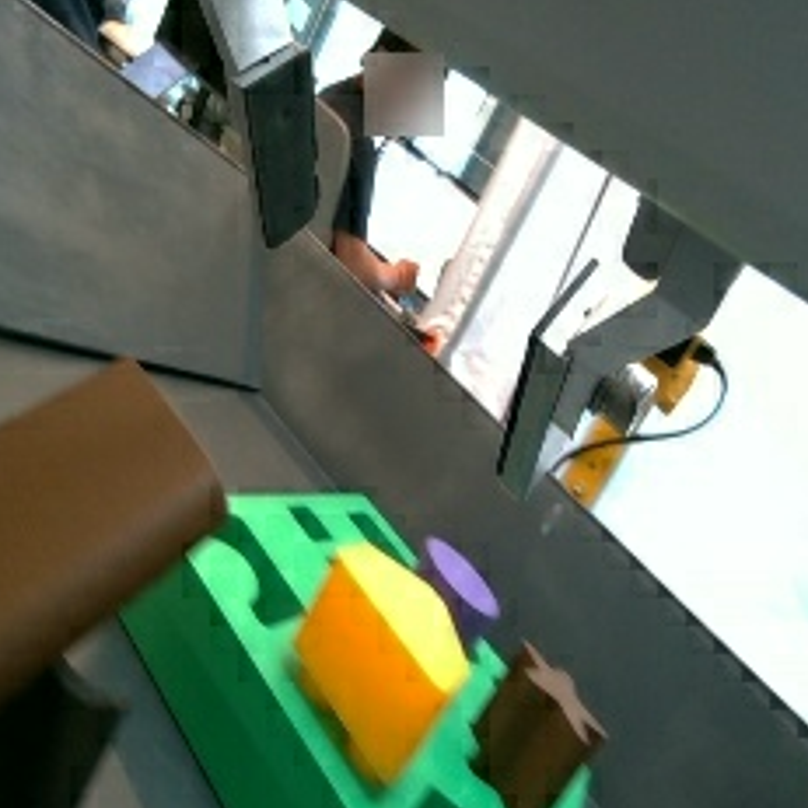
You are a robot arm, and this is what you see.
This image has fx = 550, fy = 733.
1. If the green board at (218, 631) were pushed to the left in the image, would it end up nearer the photo's centre?
no
2. If the photo were mistakenly rotated 180 degrees and then flipped left-to-right, which side of centre would the brown star-shaped peg be on, right or left?
right
3. Which direction, right or left as seen by the camera, moves the brown star-shaped peg horizontally farther from the yellow block at (376, 645)?
right
